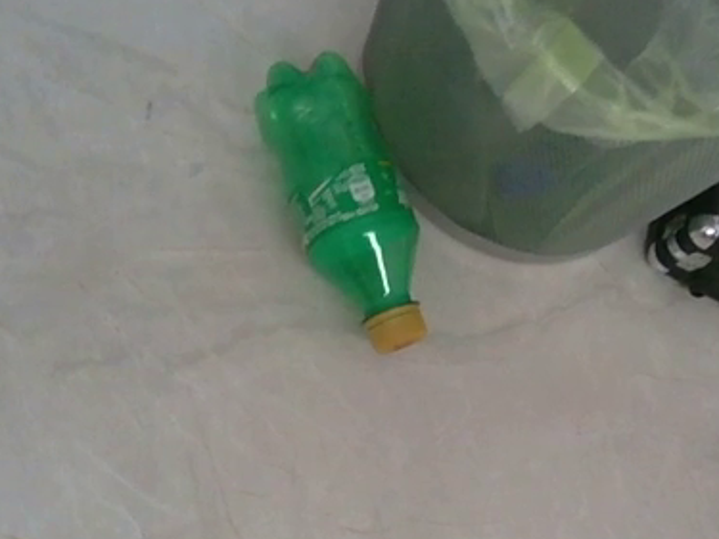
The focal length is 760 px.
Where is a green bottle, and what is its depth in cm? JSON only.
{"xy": [313, 117], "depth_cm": 38.7}
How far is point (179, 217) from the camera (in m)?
0.401
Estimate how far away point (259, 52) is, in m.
0.446
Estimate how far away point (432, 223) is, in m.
0.458
